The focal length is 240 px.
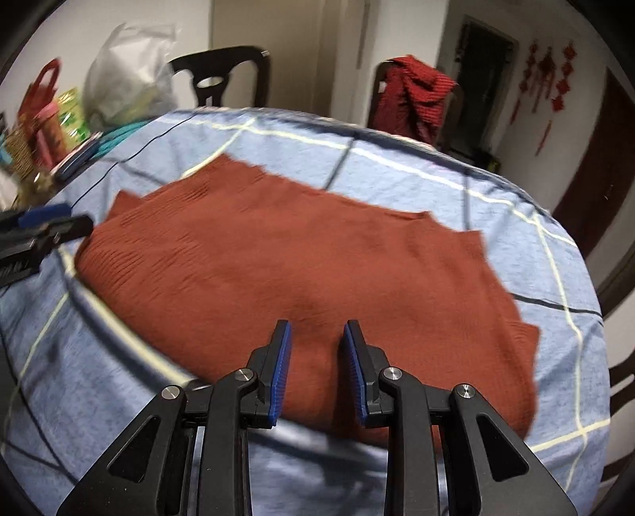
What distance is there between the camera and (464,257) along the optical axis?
172mm

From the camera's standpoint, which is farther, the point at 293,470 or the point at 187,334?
the point at 187,334

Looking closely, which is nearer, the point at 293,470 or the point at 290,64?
the point at 293,470

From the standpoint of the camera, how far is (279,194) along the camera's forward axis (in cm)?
20.8

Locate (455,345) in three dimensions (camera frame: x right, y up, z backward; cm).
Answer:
(8.8, -5.0, -12.8)

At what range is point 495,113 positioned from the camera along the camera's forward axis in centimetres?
192.0

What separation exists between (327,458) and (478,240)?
8.12 inches

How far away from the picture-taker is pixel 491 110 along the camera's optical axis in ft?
6.488

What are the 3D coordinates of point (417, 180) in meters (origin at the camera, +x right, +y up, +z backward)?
(0.120, 0.098, -0.254)

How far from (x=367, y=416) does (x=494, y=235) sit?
0.250m

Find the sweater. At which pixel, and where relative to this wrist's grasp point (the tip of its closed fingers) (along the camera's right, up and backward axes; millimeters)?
(277, 261), offset (-24, 38, -22)

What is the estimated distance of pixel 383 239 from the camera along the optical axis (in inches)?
7.04

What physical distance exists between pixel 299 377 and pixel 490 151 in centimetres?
335.9

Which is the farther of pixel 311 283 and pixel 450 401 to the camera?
pixel 311 283

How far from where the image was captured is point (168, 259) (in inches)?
5.56

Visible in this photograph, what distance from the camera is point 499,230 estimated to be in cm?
22.1

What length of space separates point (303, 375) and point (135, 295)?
110 millimetres

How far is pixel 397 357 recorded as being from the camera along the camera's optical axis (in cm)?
12.3
